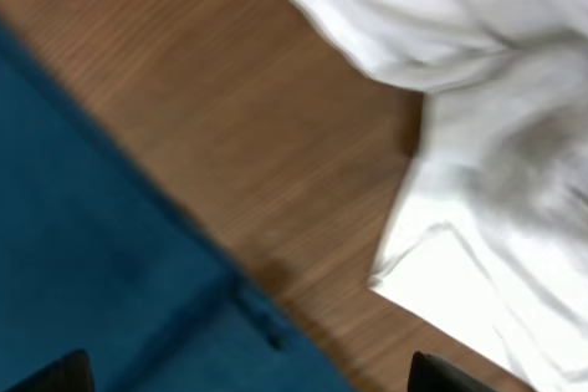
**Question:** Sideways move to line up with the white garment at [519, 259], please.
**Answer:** Right 116 mm

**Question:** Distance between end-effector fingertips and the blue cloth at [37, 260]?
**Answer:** Approximately 154 mm

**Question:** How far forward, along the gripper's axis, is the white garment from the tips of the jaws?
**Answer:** Approximately 86 mm

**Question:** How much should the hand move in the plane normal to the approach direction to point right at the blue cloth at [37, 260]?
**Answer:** Left 112 mm / down 29 mm

